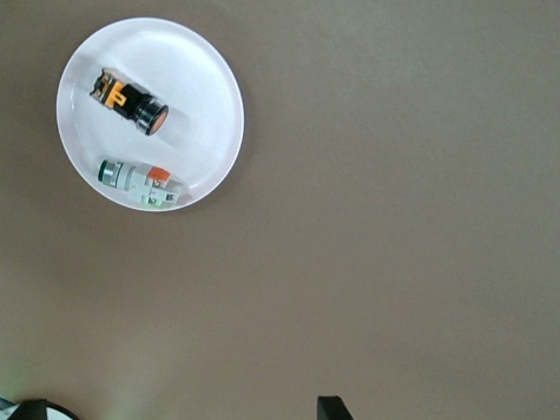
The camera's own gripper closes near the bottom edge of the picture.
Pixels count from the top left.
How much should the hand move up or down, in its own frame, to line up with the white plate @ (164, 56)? 20.0 cm up
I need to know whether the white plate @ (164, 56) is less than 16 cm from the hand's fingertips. no
